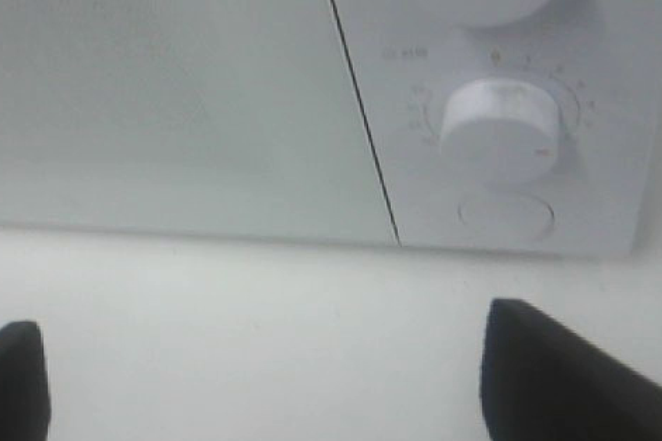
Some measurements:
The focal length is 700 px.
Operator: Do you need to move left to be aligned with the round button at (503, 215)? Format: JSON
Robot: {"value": false}
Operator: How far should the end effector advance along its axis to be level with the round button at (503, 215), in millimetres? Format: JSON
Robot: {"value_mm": 156}
